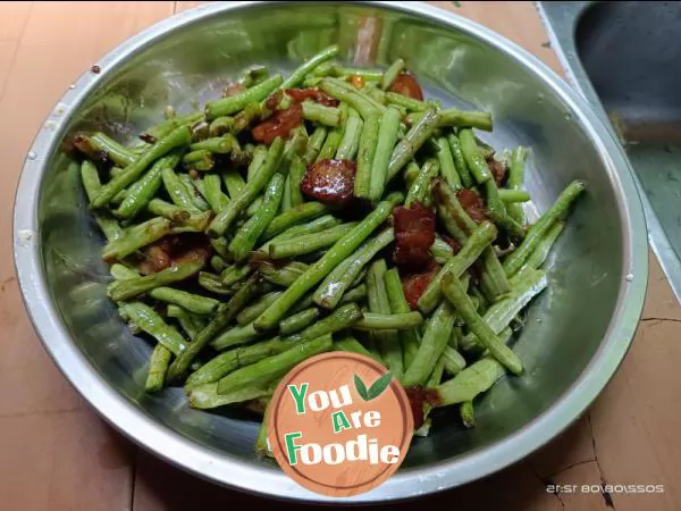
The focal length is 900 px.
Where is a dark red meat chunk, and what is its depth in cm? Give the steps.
Pixel: (175, 252)
Edge pixels: (140, 262), (209, 242)
Size in the image = √((209 - 140)² + (262 - 242)²) = 72 px
Actual size ≈ 2.9 cm
Depth = focal length × actual size / size in the image = 900 × 2.9 / 72 = 36.2 cm
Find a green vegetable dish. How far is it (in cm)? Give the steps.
Pixel: (319, 237)
Edge pixels: (97, 219), (546, 256)
Size in the image = √((546 - 97)² + (256 - 219)²) = 451 px
Actual size ≈ 18.0 cm
Depth = focal length × actual size / size in the image = 900 × 18.0 / 451 = 35.9 cm
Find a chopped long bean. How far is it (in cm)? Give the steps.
Pixel: (327, 262)
Edge pixels: (258, 328), (401, 194)
Size in the image = √((401 - 258)² + (328 - 194)²) = 196 px
Actual size ≈ 7.5 cm
Depth = focal length × actual size / size in the image = 900 × 7.5 / 196 = 34.4 cm
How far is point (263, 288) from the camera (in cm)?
34.8
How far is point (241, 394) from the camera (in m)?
0.330
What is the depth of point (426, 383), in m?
0.337
